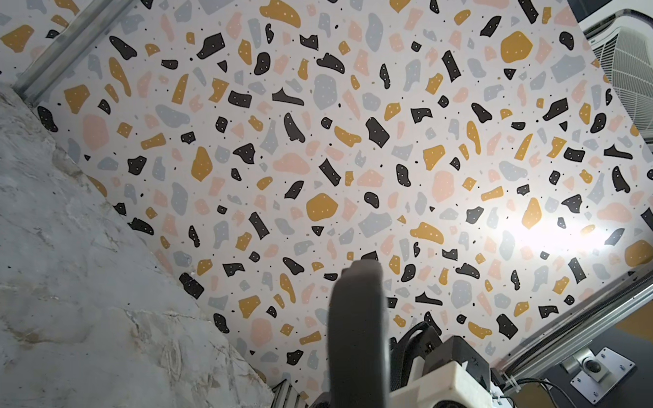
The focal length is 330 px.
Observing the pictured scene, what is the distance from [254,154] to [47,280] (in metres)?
0.379

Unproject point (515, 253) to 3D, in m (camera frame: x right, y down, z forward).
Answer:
(0.422, 0.103, 0.699)

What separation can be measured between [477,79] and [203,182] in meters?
0.595

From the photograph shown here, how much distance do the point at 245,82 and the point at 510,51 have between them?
0.536 m

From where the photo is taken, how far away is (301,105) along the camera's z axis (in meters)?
0.703

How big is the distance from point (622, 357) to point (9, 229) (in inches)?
42.36

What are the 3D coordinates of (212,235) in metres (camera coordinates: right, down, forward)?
(-0.238, 0.067, 0.731)

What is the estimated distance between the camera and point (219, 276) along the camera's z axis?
2.413ft

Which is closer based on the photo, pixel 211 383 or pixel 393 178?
pixel 211 383

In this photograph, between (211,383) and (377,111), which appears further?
(377,111)

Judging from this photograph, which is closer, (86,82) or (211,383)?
(211,383)

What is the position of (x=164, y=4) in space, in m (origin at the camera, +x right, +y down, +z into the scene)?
(-0.290, -0.335, 0.691)

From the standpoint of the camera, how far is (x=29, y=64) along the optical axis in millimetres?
682

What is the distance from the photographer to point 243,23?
690 mm

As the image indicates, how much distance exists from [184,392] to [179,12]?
625 mm

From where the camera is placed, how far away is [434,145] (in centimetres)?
70.1

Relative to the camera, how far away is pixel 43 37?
662mm

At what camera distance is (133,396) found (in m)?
0.440

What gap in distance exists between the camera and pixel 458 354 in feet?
0.570

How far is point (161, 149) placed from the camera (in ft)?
2.365

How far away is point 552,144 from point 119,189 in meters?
0.906
